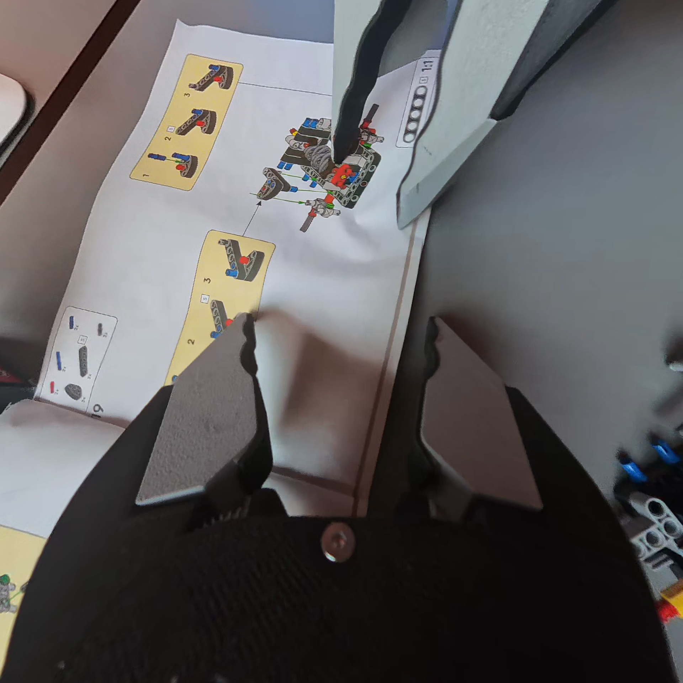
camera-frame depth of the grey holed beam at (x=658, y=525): 11.1 centimeters
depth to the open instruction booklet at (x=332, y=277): 15.7 centimeters
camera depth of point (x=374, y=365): 14.6 centimeters
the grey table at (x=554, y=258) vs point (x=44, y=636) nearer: point (x=44, y=636)
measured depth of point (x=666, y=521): 11.2 centimeters
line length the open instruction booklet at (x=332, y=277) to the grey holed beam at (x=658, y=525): 17.2 centimeters
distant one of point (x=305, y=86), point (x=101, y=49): point (x=101, y=49)
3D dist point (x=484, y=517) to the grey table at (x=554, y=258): 14.8 centimeters
